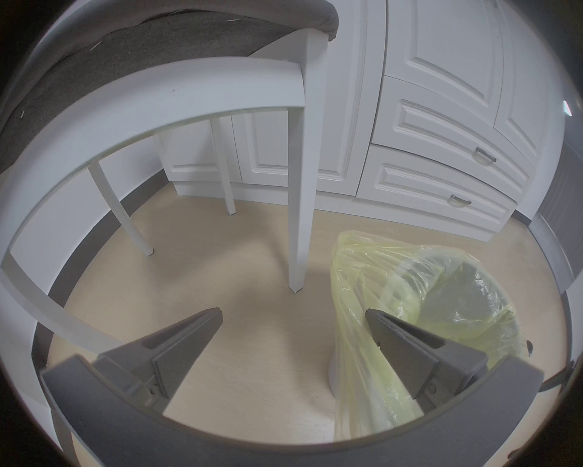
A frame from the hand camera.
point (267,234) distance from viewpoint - 0.488 m
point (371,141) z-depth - 0.361 m
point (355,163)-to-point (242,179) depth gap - 0.115 m
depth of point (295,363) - 0.248 m
